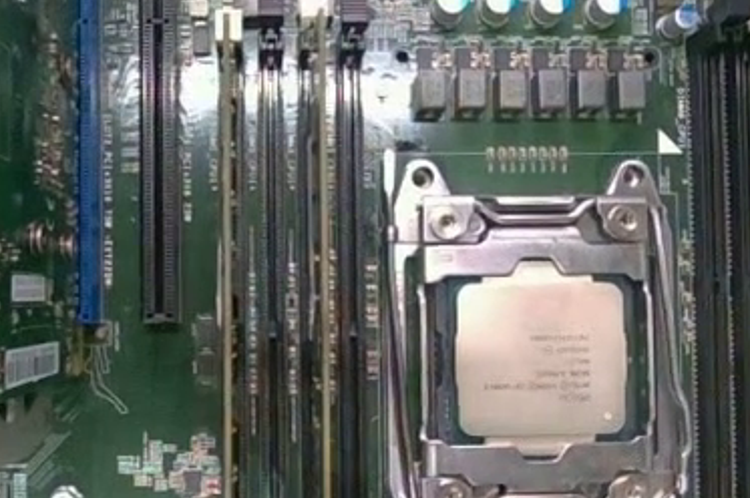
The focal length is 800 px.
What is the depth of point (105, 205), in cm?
20.7
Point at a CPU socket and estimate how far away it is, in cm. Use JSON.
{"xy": [537, 406], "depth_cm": 20.0}
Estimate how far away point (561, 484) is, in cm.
20.1
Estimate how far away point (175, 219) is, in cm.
20.5
